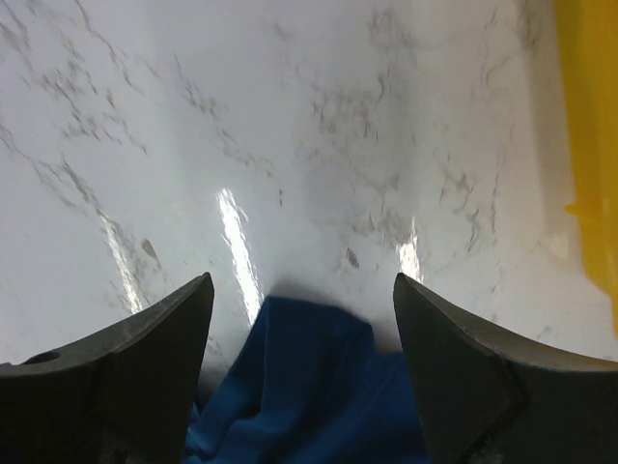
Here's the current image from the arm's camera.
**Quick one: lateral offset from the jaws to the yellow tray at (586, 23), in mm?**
Maybe 118 mm right.

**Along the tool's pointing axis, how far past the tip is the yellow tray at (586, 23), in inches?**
Still 3.3 in.

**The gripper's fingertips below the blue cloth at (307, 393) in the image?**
No.

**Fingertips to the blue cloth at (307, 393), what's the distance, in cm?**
Something like 10.9 cm.

